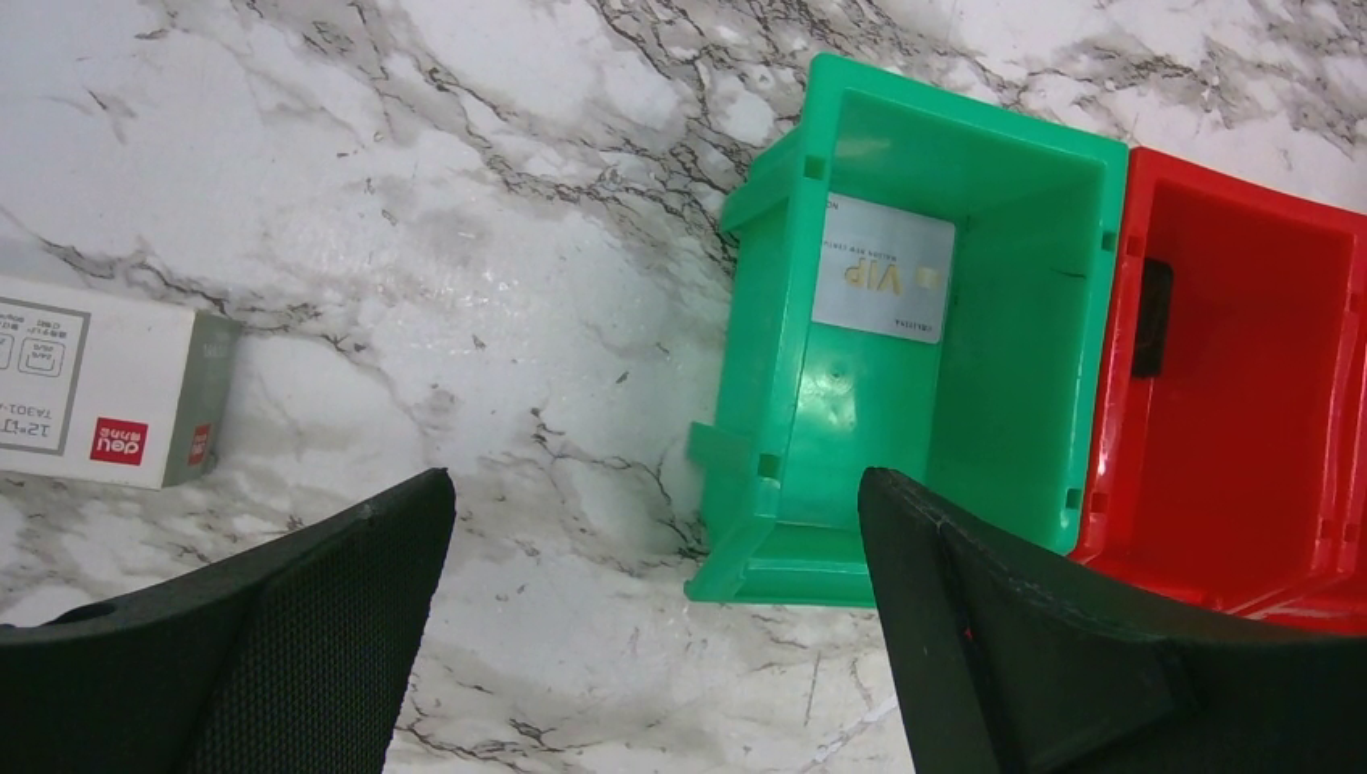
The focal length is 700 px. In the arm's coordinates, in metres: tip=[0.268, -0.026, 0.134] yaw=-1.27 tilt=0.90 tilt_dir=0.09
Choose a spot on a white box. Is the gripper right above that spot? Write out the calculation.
White box: pixel (116, 363)
Where the gripper would land: (584, 442)
Offset right in the image ≈ -0.138 m
Offset up in the image ≈ 0.028 m
Image right, in the arm's axes = (cos(yaw), sin(yaw)) = (cos(-1.27), sin(-1.27)) = (0.296, -0.955)
Image up, in the arm's axes = (-sin(yaw), cos(yaw)) = (0.955, 0.296)
Move = offset right × image right + offset up × image up = -0.138 × (0.296, -0.955) + 0.028 × (0.955, 0.296) = (-0.014, 0.140) m
Target = tip + move = (0.268, -0.026) + (-0.014, 0.140) = (0.254, 0.114) m
Length of the move = √((-0.014)² + 0.140²) = 0.141 m
Lined up (within 0.02 m)? 0.141 ≥ 0.02, so no
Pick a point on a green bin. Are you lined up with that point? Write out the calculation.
Green bin: pixel (922, 213)
Where the gripper would land: (584, 442)
Offset right in the image ≈ 0.146 m
Offset up in the image ≈ 0.096 m
Image right, in the arm's axes = (cos(yaw), sin(yaw)) = (cos(-1.27), sin(-1.27)) = (0.296, -0.955)
Image up, in the arm's axes = (-sin(yaw), cos(yaw)) = (0.955, 0.296)
Move = offset right × image right + offset up × image up = 0.146 × (0.296, -0.955) + 0.096 × (0.955, 0.296) = (0.135, -0.111) m
Target = tip + move = (0.268, -0.026) + (0.135, -0.111) = (0.403, -0.137) m
Length of the move = √(0.135² + (-0.111)²) = 0.175 m
Lined up (within 0.02 m)? 0.175 ≥ 0.02, so no
